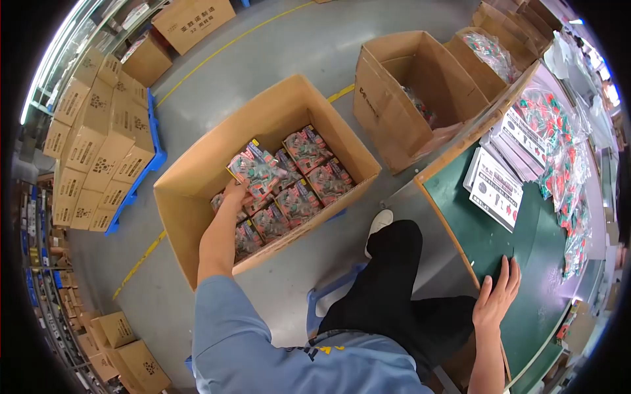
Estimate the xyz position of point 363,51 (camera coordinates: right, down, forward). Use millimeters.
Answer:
(158, -568, 635)

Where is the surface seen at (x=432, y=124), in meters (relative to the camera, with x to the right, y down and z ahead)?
(0.590, -0.389, 0.931)

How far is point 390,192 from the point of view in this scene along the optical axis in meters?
1.15

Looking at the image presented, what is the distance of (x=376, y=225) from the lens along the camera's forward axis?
104.8cm

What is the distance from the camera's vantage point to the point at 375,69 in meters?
0.63

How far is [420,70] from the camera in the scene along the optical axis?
2.872ft

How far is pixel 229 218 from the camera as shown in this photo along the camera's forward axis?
0.49 metres

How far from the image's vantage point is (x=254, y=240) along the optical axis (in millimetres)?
805

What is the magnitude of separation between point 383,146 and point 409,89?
443mm

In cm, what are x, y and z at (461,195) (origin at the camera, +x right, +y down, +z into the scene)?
(25.2, -0.2, 30.6)

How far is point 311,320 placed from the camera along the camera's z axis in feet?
2.40

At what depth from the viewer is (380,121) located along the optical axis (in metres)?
0.84

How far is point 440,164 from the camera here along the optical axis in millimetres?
274
